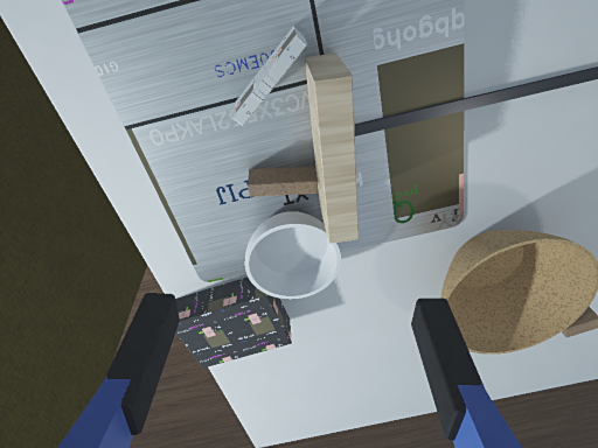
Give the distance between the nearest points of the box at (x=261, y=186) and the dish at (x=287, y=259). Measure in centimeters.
2.7
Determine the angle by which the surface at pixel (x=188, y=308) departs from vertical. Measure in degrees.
0
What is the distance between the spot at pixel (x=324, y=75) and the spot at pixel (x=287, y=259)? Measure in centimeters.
20.9
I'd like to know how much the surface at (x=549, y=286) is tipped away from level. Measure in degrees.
60
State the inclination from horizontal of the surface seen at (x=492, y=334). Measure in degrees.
65
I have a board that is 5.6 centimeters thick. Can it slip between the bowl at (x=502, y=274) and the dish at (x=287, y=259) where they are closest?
yep
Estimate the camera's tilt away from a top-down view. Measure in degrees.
34
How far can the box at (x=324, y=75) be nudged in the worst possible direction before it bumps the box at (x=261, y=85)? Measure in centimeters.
1.2
